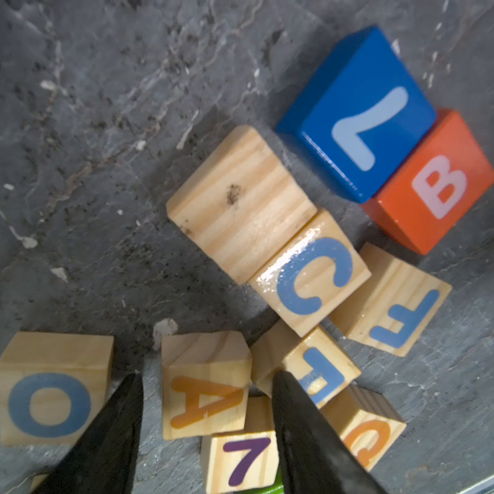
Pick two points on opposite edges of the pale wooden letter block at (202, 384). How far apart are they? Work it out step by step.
Physical size ≈ 2.9 cm
Opposite edges: (162, 385), (248, 384)
Apparent size = √((248 − 162)² + (385 − 384)²) = 86 px
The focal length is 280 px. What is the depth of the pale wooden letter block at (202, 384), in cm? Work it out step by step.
Depth = focal length × physical size / apparent size = 280 × 2.9 / 86 = 9.4 cm
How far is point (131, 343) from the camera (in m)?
0.097
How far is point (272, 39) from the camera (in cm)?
7.4
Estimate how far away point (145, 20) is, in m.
0.068
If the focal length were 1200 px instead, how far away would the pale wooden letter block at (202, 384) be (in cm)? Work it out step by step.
Depth = focal length × physical size / apparent size = 1200 × 2.9 / 86 = 40.5 cm
